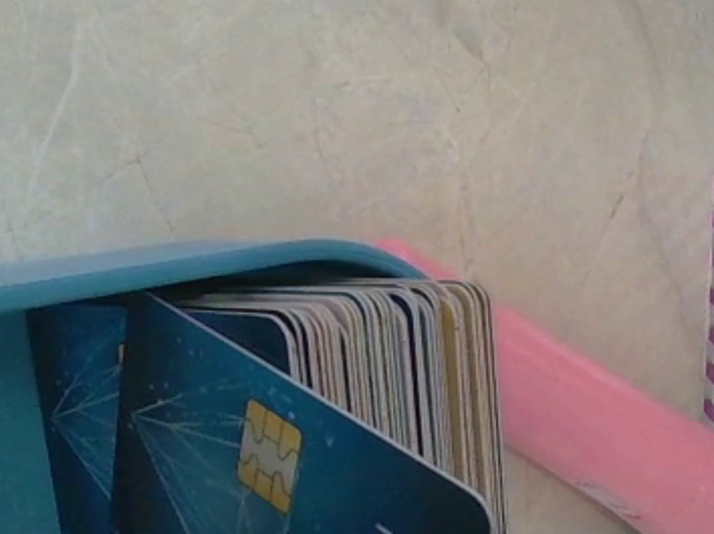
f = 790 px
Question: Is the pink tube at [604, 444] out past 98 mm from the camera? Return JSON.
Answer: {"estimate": true}

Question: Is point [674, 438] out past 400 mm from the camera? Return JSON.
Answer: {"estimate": false}

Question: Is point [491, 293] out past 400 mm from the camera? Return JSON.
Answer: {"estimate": false}

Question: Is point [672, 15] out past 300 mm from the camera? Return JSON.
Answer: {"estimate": false}

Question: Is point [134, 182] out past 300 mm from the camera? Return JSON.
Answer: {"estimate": false}

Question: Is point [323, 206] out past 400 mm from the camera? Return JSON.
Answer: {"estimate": false}

